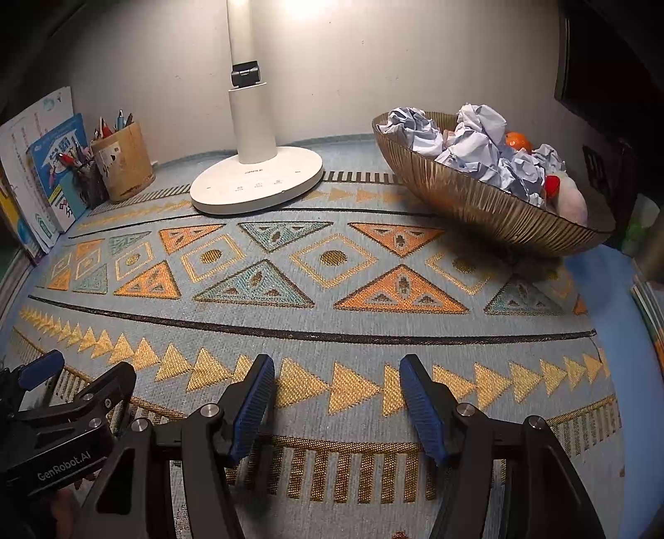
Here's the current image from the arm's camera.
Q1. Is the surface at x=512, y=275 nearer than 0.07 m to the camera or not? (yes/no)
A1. No.

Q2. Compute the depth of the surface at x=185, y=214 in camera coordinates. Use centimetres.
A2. Around 23.7 cm.

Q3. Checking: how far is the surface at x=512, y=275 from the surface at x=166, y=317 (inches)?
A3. Estimated: 10.4 in.

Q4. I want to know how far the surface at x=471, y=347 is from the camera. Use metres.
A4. About 0.134 m.

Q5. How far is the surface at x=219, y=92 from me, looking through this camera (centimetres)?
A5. Looks like 25.5 cm.

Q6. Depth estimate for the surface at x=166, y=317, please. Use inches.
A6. Maybe 6.0 in.

